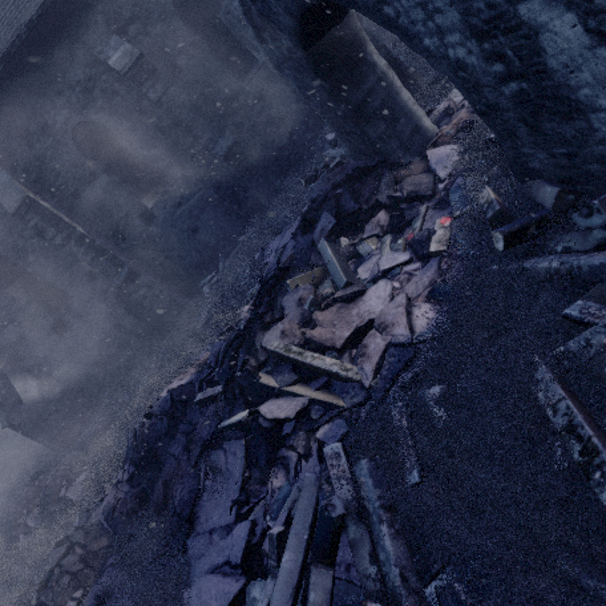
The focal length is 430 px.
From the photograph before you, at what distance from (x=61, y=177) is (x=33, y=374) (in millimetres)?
5728

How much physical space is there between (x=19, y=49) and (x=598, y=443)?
1335 centimetres

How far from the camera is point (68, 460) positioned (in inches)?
413

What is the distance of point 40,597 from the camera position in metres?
6.07

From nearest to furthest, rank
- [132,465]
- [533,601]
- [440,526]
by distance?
[533,601], [440,526], [132,465]

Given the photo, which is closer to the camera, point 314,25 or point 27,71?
point 314,25

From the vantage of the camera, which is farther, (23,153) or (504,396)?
(23,153)

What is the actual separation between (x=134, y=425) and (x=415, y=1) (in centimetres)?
937

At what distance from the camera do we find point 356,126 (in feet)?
22.8

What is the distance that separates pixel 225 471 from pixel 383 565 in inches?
110

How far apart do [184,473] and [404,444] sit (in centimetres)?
375

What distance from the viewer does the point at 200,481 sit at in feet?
18.7

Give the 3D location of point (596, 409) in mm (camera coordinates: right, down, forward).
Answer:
(1877, 693, 2809)

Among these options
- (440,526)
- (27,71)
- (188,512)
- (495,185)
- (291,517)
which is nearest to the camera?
(440,526)

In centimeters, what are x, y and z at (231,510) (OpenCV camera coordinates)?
(-85, 247, 494)

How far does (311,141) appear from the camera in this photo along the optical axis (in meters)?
12.9

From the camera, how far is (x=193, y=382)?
7641 millimetres

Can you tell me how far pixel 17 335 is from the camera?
11779 millimetres

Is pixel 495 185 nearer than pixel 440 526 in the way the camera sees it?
No

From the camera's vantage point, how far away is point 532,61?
9.97ft

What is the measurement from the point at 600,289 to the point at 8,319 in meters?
13.4

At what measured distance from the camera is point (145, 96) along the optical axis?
10701 mm

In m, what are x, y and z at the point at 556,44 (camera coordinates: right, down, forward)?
(1.58, -1.62, 2.79)
